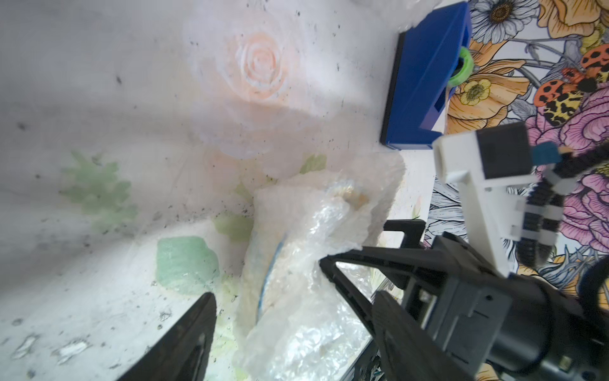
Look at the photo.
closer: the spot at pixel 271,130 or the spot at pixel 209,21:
spot at pixel 209,21
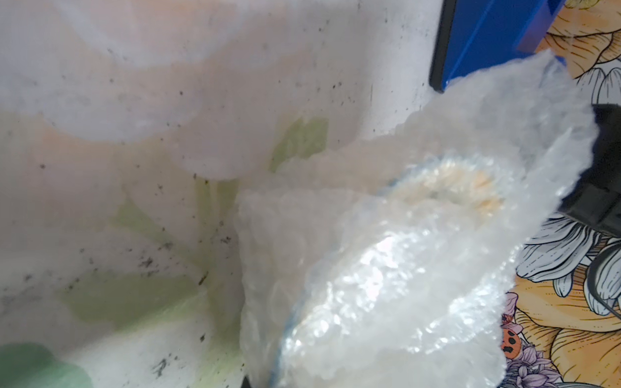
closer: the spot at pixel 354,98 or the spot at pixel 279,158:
spot at pixel 279,158
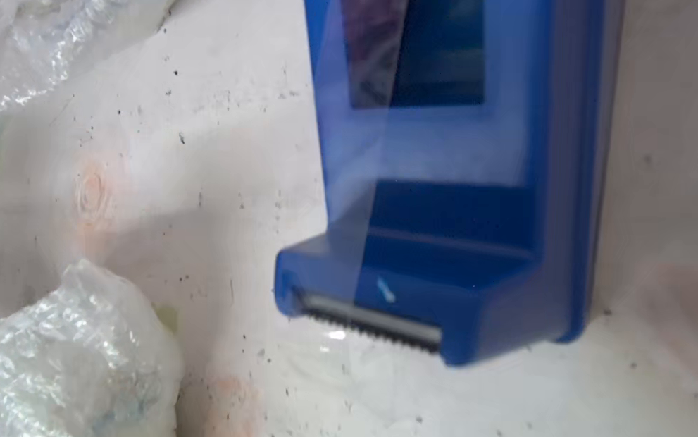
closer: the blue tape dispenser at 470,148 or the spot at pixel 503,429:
blue tape dispenser at 470,148
